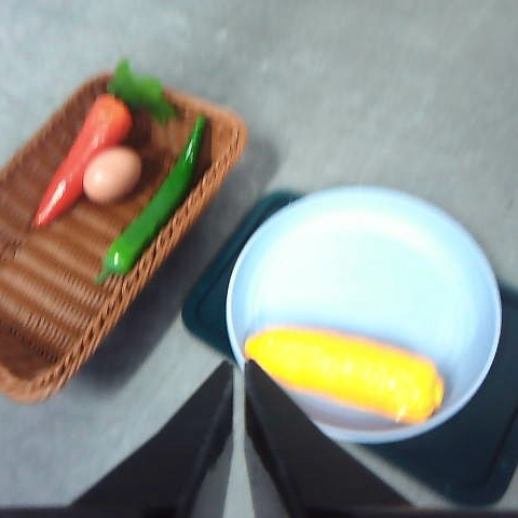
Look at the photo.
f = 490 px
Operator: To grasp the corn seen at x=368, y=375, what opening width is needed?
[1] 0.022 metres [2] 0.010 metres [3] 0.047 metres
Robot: 3
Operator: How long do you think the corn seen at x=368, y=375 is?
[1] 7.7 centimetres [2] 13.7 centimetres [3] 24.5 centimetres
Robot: 2
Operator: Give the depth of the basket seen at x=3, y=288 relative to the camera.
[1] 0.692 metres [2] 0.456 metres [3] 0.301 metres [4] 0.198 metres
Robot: 2
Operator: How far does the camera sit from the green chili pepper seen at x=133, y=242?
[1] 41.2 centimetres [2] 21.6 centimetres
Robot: 1
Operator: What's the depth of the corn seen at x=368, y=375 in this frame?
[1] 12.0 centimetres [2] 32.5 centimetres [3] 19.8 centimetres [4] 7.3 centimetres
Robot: 2
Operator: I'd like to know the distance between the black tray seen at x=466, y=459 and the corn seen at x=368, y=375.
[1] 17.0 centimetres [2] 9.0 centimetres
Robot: 2
